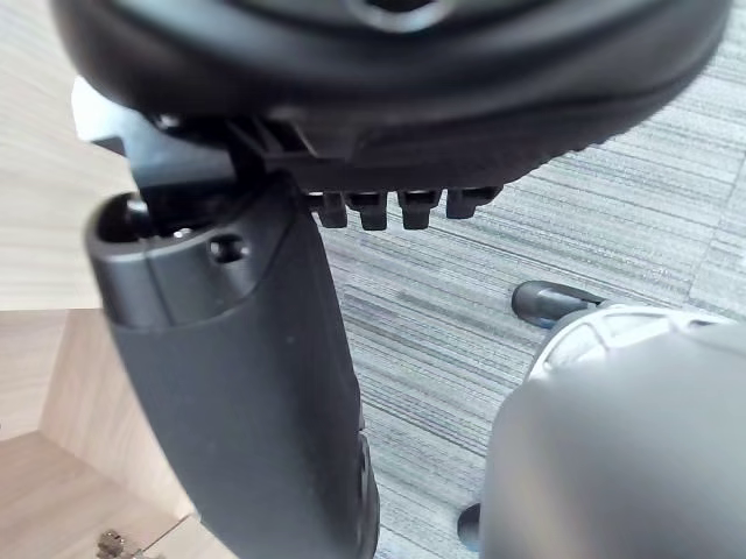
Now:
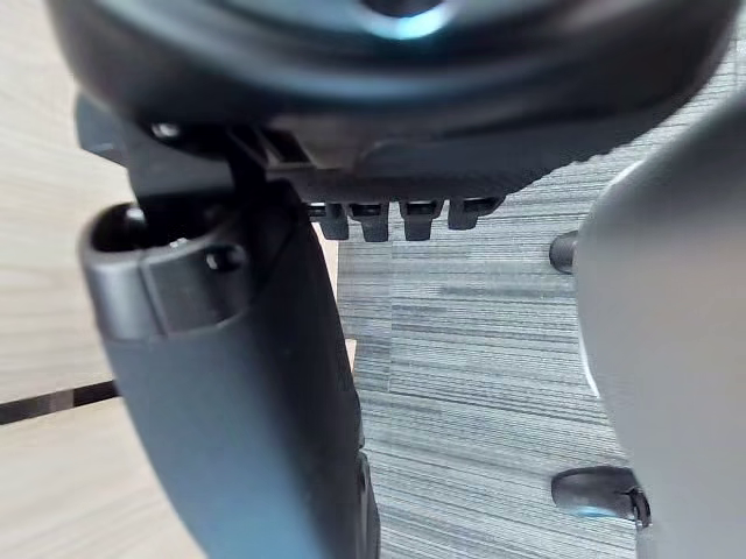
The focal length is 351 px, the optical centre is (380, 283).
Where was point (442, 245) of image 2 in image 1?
[416, 249]
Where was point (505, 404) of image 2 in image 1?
[423, 423]
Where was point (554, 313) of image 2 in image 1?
[497, 352]
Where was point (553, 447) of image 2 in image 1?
[454, 476]
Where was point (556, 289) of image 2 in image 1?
[508, 330]
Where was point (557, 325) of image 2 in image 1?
[497, 364]
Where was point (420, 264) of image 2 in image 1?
[386, 262]
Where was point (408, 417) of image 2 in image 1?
hidden
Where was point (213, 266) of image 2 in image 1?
on the gripper
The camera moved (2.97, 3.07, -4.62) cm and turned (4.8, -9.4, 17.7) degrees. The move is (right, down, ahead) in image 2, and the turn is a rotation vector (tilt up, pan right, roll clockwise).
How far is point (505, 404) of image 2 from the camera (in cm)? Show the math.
In image 1: (423, 423)
Lens distortion: small
With the camera's turn undone = (423, 423) rotated by (-4.8, 9.4, -17.7) degrees = (535, 434)
Parallax in x = 535 − 505 = 30 px
Pixels from centre = 535 − 380 = 155 px
Depth = (focal length × move right − pixels from centre × move ahead) ÷ parallax = (351 × 2.97 − 155 × (-4.62)) ÷ 30 = (1042.47 − (-716.1)) ÷ 30 = 1758.57 ÷ 30 = 58.6 cm
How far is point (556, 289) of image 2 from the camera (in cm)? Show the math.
In image 1: (508, 330)
Lens distortion: small
With the camera's turn undone = (508, 330) rotated by (-4.8, 9.4, -17.7) degrees = (593, 310)
Parallax in x = 593 − 556 = 37 px
Pixels from centre = 593 − 380 = 213 px
Depth = (focal length × move right − pixels from centre × move ahead) ÷ parallax = (351 × 2.97 − 213 × (-4.62)) ÷ 37 = (1042.47 − (-984.06)) ÷ 37 = 2026.53 ÷ 37 = 54.8 cm
